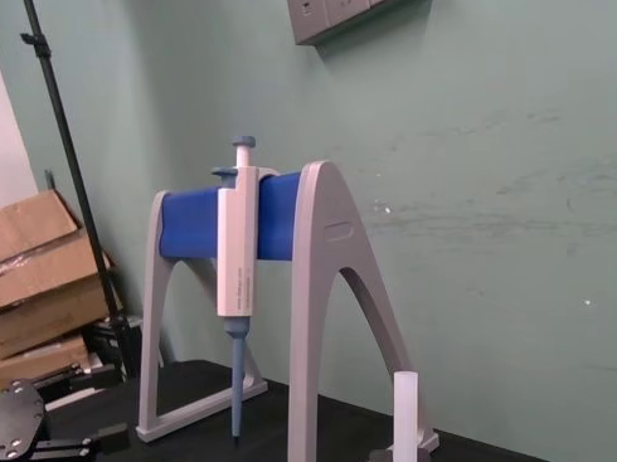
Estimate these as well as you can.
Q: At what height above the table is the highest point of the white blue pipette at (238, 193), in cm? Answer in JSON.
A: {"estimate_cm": 28.5}
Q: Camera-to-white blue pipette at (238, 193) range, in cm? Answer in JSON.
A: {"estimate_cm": 39.0}
